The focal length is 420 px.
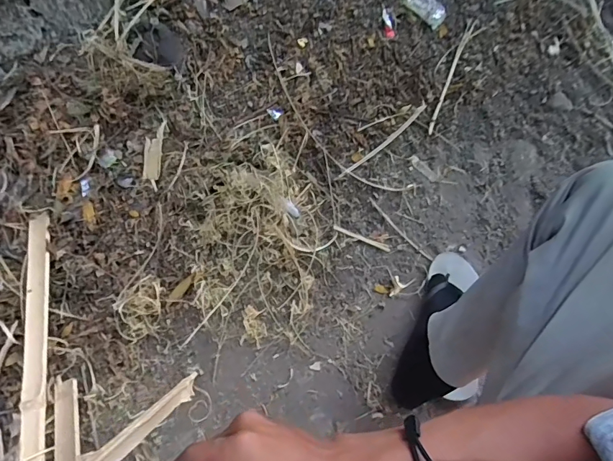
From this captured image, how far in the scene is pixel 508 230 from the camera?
82.3cm

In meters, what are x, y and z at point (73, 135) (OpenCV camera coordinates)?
(-0.411, -0.167, 0.737)

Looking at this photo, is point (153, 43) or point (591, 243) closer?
point (591, 243)

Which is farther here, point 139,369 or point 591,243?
point 139,369

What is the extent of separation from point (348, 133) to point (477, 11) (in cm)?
45.8

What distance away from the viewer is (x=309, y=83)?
2.841ft

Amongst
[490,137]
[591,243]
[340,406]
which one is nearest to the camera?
[591,243]

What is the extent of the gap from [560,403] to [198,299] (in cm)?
55.2

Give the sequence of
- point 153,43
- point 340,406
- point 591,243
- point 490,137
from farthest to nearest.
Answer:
1. point 490,137
2. point 153,43
3. point 340,406
4. point 591,243

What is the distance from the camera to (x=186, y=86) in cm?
81.6

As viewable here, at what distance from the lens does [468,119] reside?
925 millimetres

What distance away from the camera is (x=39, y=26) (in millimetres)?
746

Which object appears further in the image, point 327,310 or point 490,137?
point 490,137

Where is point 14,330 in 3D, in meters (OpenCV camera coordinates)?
(-0.470, 0.160, 0.671)

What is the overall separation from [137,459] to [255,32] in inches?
32.39

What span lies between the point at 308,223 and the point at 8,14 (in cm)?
61.5

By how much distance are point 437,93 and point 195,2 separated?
0.543 m

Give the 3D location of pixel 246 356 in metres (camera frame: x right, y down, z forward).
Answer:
(-0.106, 0.222, 0.738)

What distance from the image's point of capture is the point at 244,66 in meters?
0.850

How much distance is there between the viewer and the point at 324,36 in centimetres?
89.9

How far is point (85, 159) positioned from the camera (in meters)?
0.733

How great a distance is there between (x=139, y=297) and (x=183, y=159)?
0.259 meters

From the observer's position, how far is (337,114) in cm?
86.9
